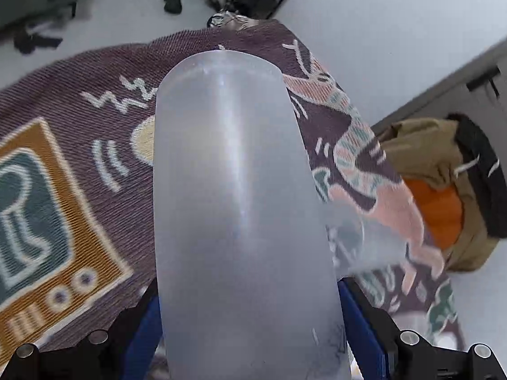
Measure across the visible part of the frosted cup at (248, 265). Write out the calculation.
Physical size ≈ 6.4 cm
Opposite edges: (157, 277), (331, 256)
Size in the image = √((331 − 157)² + (277 − 256)²) = 175 px
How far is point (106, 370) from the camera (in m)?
0.06
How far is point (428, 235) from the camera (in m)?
0.43
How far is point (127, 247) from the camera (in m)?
0.22
